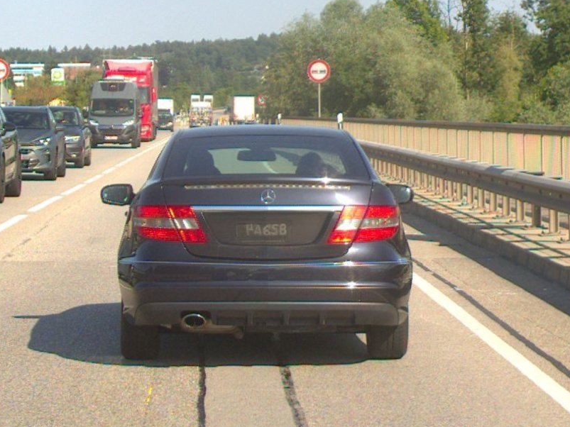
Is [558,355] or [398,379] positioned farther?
[558,355]

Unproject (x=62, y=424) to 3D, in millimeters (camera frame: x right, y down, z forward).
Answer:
(-1077, 1019, 11825)

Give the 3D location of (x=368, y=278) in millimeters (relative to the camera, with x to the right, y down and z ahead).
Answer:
(442, 345, 13034)

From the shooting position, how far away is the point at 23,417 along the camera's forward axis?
12147 mm

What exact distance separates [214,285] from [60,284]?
8.50 metres

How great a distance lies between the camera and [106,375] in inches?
554

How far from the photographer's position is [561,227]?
2644 cm

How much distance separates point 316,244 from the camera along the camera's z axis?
42.8ft

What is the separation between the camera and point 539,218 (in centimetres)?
2770

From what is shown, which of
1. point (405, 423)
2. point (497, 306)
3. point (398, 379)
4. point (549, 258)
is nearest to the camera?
point (405, 423)

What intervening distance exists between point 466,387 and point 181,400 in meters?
1.60

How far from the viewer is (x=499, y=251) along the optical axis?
26.1 m

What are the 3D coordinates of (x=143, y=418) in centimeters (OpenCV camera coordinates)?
(-71, 101, 1218)

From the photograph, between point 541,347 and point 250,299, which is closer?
point 250,299

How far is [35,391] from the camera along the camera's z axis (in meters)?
13.3

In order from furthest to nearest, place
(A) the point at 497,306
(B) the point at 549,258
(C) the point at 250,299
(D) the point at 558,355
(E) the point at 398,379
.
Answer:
(B) the point at 549,258, (A) the point at 497,306, (D) the point at 558,355, (E) the point at 398,379, (C) the point at 250,299

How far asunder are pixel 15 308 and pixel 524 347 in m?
4.56

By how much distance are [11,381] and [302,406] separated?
196 cm

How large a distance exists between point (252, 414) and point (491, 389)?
1792mm

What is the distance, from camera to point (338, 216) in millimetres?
13063

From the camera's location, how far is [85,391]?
1320 cm

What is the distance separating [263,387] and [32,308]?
542 centimetres

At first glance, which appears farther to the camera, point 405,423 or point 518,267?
point 518,267
